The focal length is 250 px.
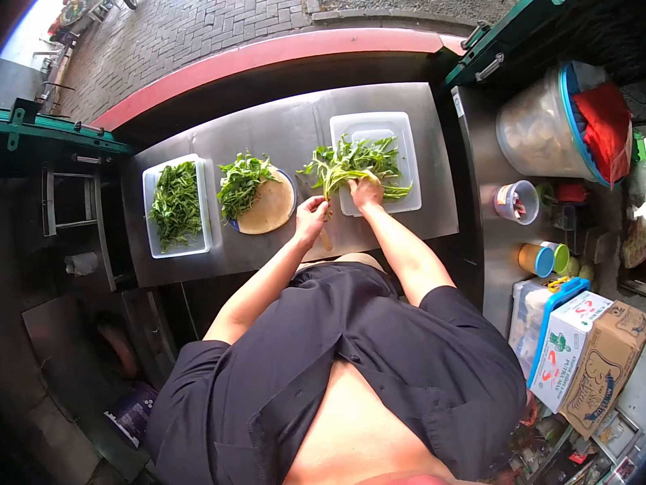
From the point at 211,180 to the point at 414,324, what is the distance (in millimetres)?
855

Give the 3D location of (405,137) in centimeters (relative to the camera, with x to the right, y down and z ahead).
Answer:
(28.0, -36.1, 76.6)

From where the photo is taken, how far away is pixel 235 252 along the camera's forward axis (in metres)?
0.838

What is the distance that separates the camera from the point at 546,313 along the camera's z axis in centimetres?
55.6

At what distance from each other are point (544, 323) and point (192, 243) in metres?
1.313

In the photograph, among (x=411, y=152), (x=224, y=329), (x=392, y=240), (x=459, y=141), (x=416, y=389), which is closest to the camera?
(x=416, y=389)

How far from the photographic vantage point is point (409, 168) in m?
0.780

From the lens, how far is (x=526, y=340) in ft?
2.316

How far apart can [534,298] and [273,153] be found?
1.087 metres

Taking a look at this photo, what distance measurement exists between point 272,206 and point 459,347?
2.341 feet

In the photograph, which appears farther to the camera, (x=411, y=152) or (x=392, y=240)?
(x=411, y=152)

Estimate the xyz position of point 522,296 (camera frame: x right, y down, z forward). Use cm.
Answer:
(78.0, 21.6, 72.5)

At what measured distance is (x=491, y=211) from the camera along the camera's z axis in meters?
0.746

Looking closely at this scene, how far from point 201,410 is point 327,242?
67.9 cm

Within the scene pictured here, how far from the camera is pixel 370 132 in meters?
0.772

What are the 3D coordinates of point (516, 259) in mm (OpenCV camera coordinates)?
(773, 70, 774)

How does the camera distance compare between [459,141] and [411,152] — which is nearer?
[411,152]

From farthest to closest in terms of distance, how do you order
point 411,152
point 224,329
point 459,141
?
point 459,141 → point 411,152 → point 224,329

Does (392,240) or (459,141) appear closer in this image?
(392,240)

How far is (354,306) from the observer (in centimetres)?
35.6

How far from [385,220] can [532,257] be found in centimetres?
67.7

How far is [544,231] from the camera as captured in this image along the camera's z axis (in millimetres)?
761

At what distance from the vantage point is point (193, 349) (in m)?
0.316
